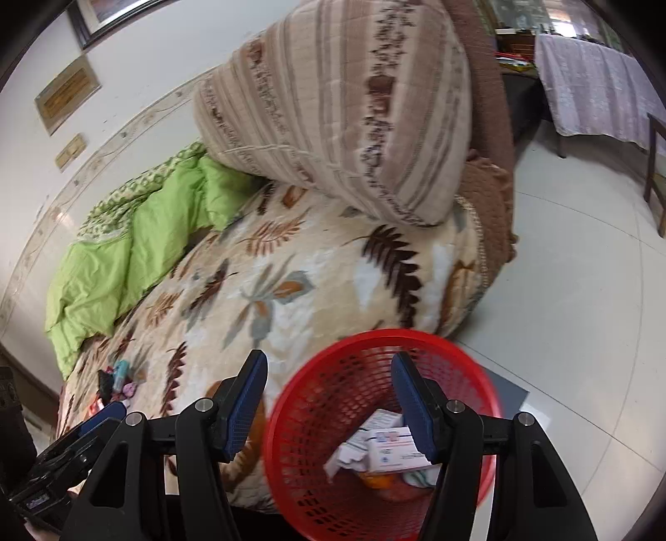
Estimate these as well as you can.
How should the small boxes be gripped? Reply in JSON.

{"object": "small boxes", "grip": "gentle pinch on opposite sides", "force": "low", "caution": "avoid crushing the cardboard"}

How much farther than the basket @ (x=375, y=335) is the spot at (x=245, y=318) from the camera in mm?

~114mm

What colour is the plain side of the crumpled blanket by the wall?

It is bright green.

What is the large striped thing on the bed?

It is a pillow or cushion with stripes and a floral pattern.

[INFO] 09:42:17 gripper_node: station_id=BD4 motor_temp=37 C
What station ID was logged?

The logged station ID is BD4.

